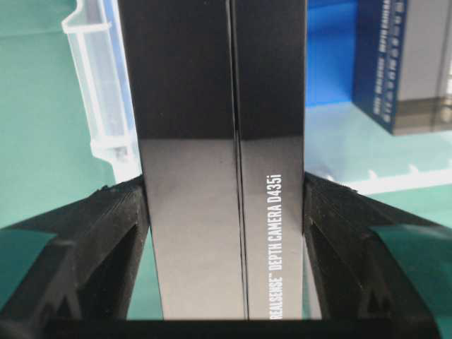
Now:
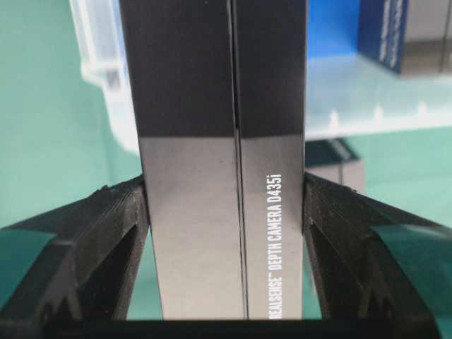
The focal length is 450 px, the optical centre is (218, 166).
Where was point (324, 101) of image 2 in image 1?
[322, 159]
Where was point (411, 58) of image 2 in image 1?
[404, 116]
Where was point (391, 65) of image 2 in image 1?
[386, 120]
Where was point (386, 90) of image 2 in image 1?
[381, 146]
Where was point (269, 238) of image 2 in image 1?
moved
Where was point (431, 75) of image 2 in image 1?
[423, 131]
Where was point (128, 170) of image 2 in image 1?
hidden
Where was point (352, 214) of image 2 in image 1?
on the gripper
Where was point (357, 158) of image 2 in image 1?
hidden
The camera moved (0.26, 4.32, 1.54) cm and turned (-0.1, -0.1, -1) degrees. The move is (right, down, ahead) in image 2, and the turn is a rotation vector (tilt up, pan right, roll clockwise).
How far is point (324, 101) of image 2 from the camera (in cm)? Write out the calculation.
Match in image 1: (322, 159)
Lens distortion: small
Without the rotation = (322, 159) rotated by (0.1, 0.1, 1) degrees = (323, 160)
Parallax in y = 160 - 101 = 59 px
Pixels from centre = 160 - 166 = -6 px
Depth = (focal length * move down - pixels from centre * move ahead) / parallax = (450 * 4.32 - (-6) * 1.54) / 59 = (1944 - (-9.24)) / 59 = 1953.24 / 59 = 33.1 cm
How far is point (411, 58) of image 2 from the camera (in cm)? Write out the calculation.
Match in image 1: (404, 116)
Lens distortion: small
Without the rotation = (404, 116) rotated by (0.1, 0.1, 1) degrees = (406, 118)
Parallax in y = 118 - 58 = 60 px
Pixels from centre = 118 - 166 = -48 px
Depth = (focal length * move down - pixels from centre * move ahead) / parallax = (450 * 4.32 - (-48) * 1.54) / 60 = (1944 - (-73.92)) / 60 = 2017.92 / 60 = 33.6 cm
